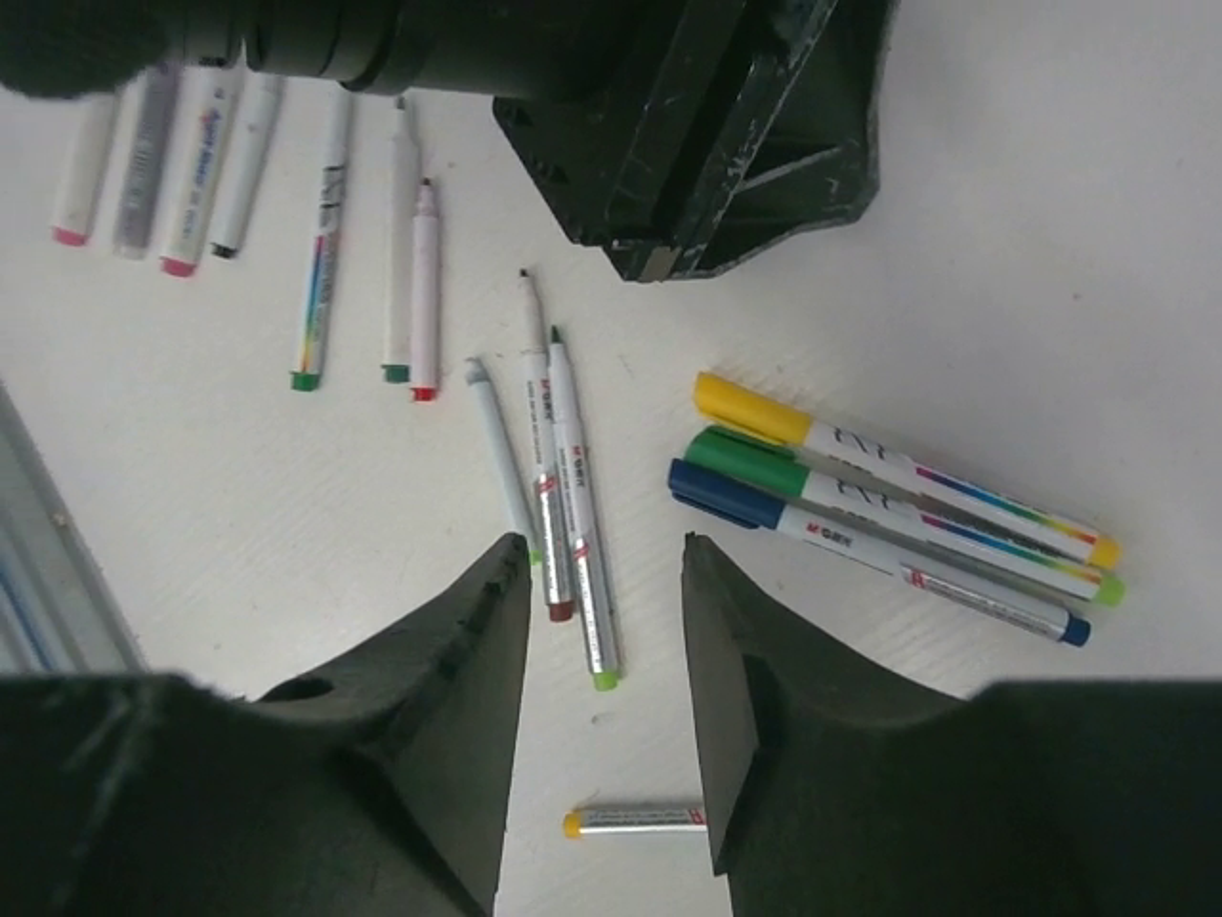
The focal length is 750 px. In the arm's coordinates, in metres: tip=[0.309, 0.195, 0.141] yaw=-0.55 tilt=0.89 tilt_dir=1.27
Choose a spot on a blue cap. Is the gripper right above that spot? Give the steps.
Blue cap: pixel (701, 488)
Going straight down, the gripper lands at: (704, 505)
Error right in the picture ≈ -0.001 m
Error up in the picture ≈ 0.007 m
Picture right, in the arm's axes = (cos(yaw), sin(yaw)) = (cos(-0.55), sin(-0.55)) = (0.853, -0.523)
Picture up, in the arm's axes = (-sin(yaw), cos(yaw)) = (0.523, 0.853)
Move = error right · picture right + error up · picture up = -0.001 · (0.853, -0.523) + 0.007 · (0.523, 0.853) = (0.003, 0.006) m
New position = tip + move = (0.309, 0.195) + (0.003, 0.006) = (0.312, 0.201) m
Length of the move = √(0.003² + 0.006²) = 0.007 m
Lined up (within 0.02 m)? 0.007 < 0.02, so yes
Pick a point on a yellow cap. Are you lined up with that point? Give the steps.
Yellow cap: pixel (728, 402)
Going straight down, the gripper lands at: (704, 505)
Error right in the picture ≈ 0.009 m
Error up in the picture ≈ 0.036 m
Picture right, in the arm's axes = (cos(yaw), sin(yaw)) = (cos(-0.55), sin(-0.55)) = (0.853, -0.523)
Picture up, in the arm's axes = (-sin(yaw), cos(yaw)) = (0.523, 0.853)
Move = error right · picture right + error up · picture up = 0.009 · (0.853, -0.523) + 0.036 · (0.523, 0.853) = (0.027, 0.026) m
New position = tip + move = (0.309, 0.195) + (0.027, 0.026) = (0.336, 0.221) m
Length of the move = √(0.027² + 0.026²) = 0.037 m
Lined up (within 0.02 m)? 0.037 ≥ 0.02, so no
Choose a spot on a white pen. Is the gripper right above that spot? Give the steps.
White pen: pixel (260, 100)
Going straight down, the gripper lands at: (704, 505)
Error right in the picture ≈ -0.186 m
Error up in the picture ≈ 0.164 m
Picture right, in the arm's axes = (cos(yaw), sin(yaw)) = (cos(-0.55), sin(-0.55)) = (0.853, -0.523)
Picture up, in the arm's axes = (-sin(yaw), cos(yaw)) = (0.523, 0.853)
Move = error right · picture right + error up · picture up = -0.186 · (0.853, -0.523) + 0.164 · (0.523, 0.853) = (-0.073, 0.237) m
New position = tip + move = (0.309, 0.195) + (-0.073, 0.237) = (0.236, 0.432) m
Length of the move = √((-0.073)² + 0.237²) = 0.248 m
Lined up (within 0.02 m)? 0.248 ≥ 0.02, so no
